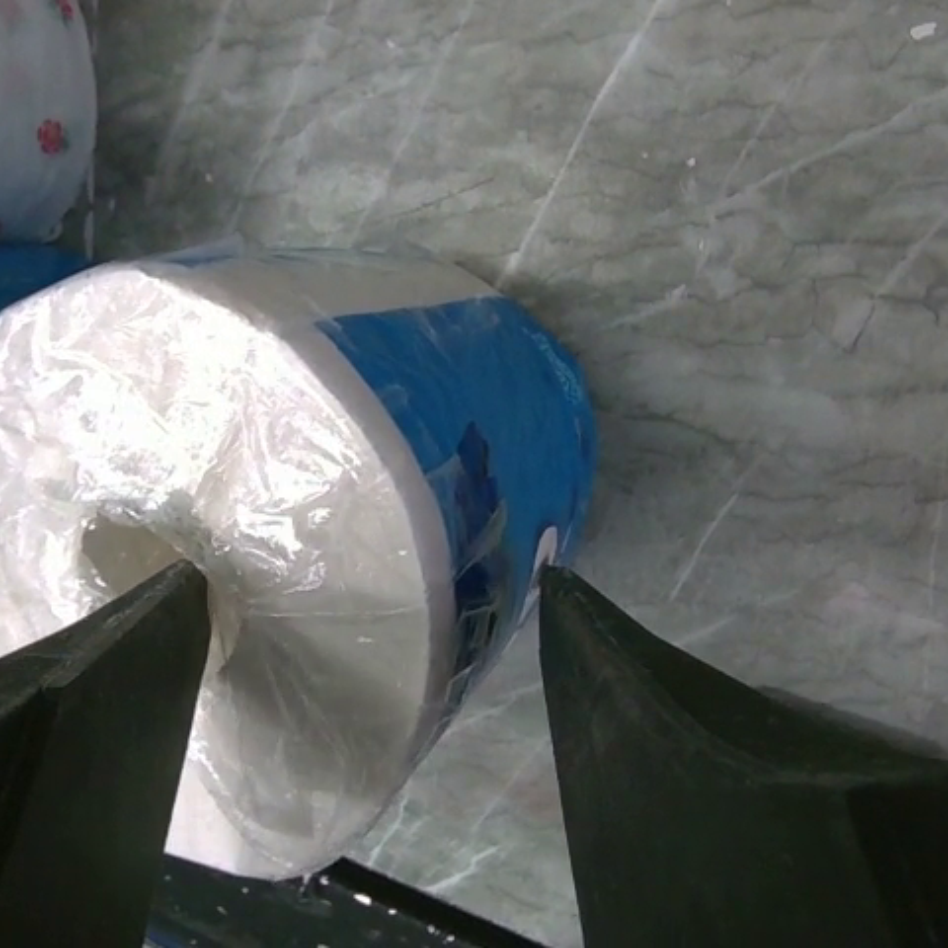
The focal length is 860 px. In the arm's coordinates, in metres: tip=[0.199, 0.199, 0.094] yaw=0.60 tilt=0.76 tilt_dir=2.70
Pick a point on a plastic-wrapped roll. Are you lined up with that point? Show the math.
Plastic-wrapped roll: at (297, 419)
Going straight down, the gripper lands at: (369, 577)
Error right in the image ≈ -0.001 m
Error up in the image ≈ 0.031 m
Image right, in the arm's axes = (cos(yaw), sin(yaw)) = (cos(0.60), sin(0.60)) = (0.825, 0.565)
Image up, in the arm's axes = (-sin(yaw), cos(yaw)) = (-0.565, 0.825)
Move = error right × image right + error up × image up = -0.001 × (0.825, 0.565) + 0.031 × (-0.565, 0.825) = (-0.018, 0.025) m
Target = tip + move = (0.199, 0.199) + (-0.018, 0.025) = (0.181, 0.224) m
Distance to move = √((-0.018)² + 0.025²) = 0.031 m
Lined up (within 0.02 m)? 0.031 ≥ 0.02, so no
